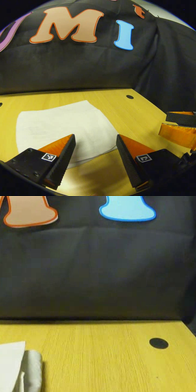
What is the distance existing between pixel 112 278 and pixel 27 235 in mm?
268

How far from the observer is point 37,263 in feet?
1.675

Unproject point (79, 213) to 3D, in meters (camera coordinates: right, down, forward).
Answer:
(-0.031, -0.246, 0.474)

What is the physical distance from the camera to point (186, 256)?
1.753 feet

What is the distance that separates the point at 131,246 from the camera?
51.6cm

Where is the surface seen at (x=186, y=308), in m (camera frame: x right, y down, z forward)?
(0.309, 0.039, 0.607)

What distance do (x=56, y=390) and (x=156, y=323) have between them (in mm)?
395

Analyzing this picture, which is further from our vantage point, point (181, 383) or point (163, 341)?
point (163, 341)

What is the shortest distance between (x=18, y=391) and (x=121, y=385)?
0.632 feet

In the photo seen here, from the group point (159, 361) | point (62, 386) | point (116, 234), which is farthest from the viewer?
point (116, 234)

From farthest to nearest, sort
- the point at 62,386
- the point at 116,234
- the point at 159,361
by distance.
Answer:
the point at 116,234 > the point at 159,361 > the point at 62,386

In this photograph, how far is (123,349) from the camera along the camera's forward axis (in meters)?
0.450

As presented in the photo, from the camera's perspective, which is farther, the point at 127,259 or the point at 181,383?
the point at 127,259

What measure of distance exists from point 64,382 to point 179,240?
51.8 centimetres

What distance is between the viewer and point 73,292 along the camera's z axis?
21.83 inches

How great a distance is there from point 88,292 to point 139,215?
11.63 inches

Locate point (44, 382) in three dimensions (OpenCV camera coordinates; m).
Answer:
(-0.096, 0.195, 0.327)

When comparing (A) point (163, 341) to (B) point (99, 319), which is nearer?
(A) point (163, 341)

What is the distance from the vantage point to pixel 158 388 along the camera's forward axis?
1.047 feet

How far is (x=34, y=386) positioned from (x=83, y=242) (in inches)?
16.19

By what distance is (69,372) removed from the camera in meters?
0.360

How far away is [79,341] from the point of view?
0.479 meters

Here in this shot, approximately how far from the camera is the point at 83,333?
52.1cm
